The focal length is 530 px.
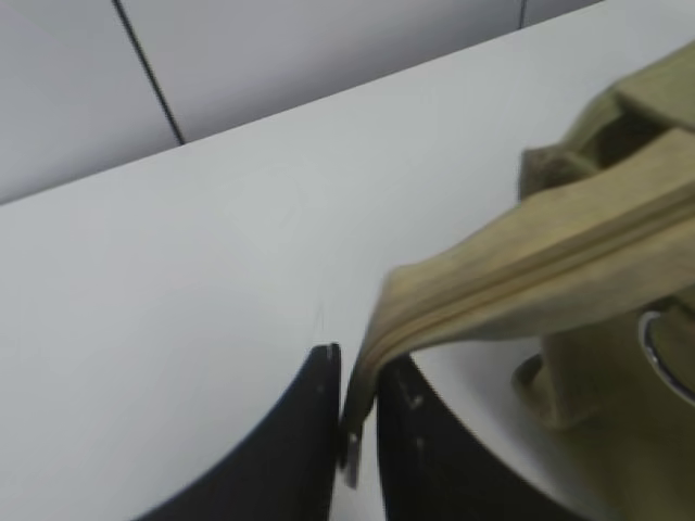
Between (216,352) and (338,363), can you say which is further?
(216,352)

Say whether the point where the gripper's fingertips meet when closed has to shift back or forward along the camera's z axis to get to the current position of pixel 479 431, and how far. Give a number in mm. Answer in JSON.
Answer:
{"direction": "forward", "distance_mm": 165}

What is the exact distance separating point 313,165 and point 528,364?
232 mm

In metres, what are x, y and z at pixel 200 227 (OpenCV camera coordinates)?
(-0.113, -0.012, 0.412)

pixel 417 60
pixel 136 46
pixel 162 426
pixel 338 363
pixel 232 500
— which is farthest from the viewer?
pixel 417 60

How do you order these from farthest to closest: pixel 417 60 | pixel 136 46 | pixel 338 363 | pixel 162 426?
1. pixel 417 60
2. pixel 136 46
3. pixel 162 426
4. pixel 338 363

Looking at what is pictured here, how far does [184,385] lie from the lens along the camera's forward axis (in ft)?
1.07

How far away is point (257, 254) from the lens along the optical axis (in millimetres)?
387

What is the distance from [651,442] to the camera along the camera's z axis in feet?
0.82

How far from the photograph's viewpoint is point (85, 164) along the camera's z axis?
47.3 cm

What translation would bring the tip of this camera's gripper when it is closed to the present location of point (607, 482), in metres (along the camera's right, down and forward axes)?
(0.123, 0.084, 0.139)

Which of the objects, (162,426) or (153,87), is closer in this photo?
(162,426)

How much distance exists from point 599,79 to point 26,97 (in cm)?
46.2

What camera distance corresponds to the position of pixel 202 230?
40.9 centimetres

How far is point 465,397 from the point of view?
29.6cm

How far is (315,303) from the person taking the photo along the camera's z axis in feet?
1.15

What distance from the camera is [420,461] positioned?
0.07m

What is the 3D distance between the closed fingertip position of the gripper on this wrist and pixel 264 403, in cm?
20.7

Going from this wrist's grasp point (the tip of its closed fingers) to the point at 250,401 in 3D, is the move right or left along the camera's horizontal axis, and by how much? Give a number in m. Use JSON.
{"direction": "left", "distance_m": 0.059}

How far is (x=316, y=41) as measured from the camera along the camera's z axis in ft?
1.61

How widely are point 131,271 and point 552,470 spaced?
30.2cm

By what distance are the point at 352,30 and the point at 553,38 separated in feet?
0.62

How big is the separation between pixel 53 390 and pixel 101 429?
4.7cm

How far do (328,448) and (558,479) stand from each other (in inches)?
8.76

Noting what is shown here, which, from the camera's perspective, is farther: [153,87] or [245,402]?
[153,87]

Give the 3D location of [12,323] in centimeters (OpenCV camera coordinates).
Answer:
(-23.2, 5.6, 37.3)

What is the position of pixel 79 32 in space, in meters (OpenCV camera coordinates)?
(-0.197, -0.155, 0.397)
